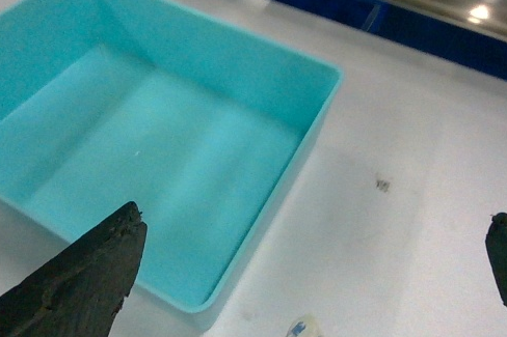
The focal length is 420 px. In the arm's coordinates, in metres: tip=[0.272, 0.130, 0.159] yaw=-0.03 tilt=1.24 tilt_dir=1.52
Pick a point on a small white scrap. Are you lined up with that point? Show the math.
Small white scrap: pixel (302, 335)
Spot straight below the gripper: below the picture
Error right in the picture ≈ 0.026 m
Error up in the picture ≈ 0.037 m
Picture right, in the arm's axes = (cos(yaw), sin(yaw)) = (cos(-0.03), sin(-0.03)) = (1.000, -0.030)
Picture up, in the arm's axes = (-sin(yaw), cos(yaw)) = (0.030, 1.000)
Move = error right × picture right + error up × picture up = 0.026 × (1.000, -0.030) + 0.037 × (0.030, 1.000) = (0.027, 0.036) m
New position = tip + move = (0.272, 0.130) + (0.027, 0.036) = (0.299, 0.166) m
Distance to move = √(0.027² + 0.036²) = 0.045 m
Lined up (within 0.02 m)? 0.045 ≥ 0.02, so no
